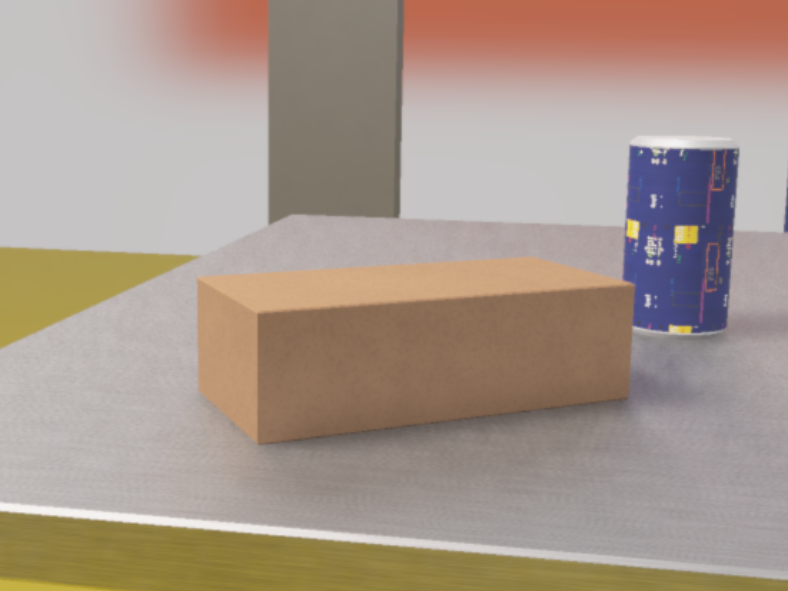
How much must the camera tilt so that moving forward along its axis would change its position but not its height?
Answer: ~11°
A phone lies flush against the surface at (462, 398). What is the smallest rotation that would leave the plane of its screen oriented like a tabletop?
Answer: ~90°
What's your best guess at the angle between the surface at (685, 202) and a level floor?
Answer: ~90°
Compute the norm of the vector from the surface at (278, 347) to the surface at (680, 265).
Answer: ~12.1 in
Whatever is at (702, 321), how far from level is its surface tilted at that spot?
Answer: ~90°
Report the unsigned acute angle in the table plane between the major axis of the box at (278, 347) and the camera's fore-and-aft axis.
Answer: ~64°
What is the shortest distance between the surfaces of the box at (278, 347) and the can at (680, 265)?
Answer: ~3.9 in
